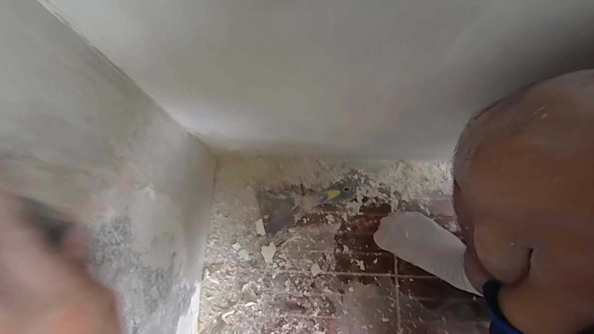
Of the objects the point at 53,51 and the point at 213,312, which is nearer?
the point at 53,51

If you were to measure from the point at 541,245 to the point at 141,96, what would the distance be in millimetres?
434

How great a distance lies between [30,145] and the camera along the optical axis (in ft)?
0.549

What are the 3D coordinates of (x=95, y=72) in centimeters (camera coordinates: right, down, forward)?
(-17.6, -8.3, 21.9)

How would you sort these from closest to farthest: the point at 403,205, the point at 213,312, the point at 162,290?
the point at 162,290 → the point at 213,312 → the point at 403,205

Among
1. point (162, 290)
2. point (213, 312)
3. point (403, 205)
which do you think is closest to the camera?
point (162, 290)

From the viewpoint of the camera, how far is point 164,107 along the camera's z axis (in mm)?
324

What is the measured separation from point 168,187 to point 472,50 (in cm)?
38.0

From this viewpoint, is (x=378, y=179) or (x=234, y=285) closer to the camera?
(x=234, y=285)

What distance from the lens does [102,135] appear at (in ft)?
0.748

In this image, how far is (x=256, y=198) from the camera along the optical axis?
0.542m

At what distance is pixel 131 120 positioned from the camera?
0.271 metres

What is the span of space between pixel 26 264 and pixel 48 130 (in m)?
0.109

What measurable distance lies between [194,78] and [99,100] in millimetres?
84

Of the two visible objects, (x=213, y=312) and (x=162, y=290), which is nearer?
(x=162, y=290)

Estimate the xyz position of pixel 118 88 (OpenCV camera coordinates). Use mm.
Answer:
(-177, -77, 248)

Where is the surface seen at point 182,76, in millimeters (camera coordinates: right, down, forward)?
(-115, -91, 252)

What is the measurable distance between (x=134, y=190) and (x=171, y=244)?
12.6 cm

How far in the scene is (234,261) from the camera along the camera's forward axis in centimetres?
51.4

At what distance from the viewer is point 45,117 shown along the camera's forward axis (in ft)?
0.579

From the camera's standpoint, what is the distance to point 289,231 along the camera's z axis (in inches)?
20.70

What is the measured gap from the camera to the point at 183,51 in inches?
8.47
